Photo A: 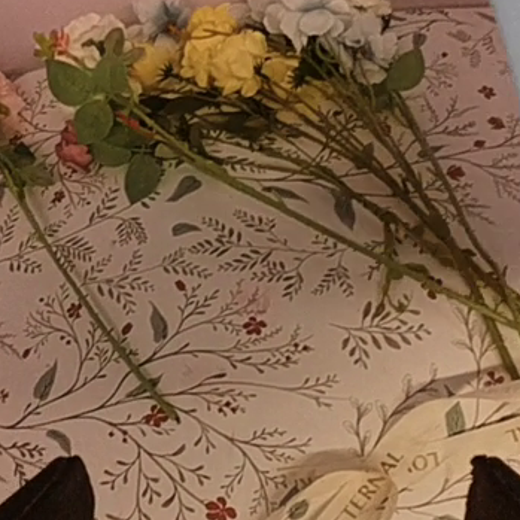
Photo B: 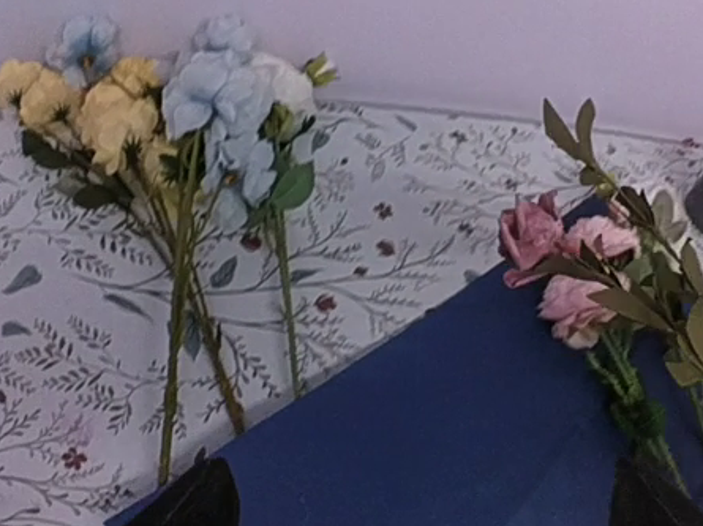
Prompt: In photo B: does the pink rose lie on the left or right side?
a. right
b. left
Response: a

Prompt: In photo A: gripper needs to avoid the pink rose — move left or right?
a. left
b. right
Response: b

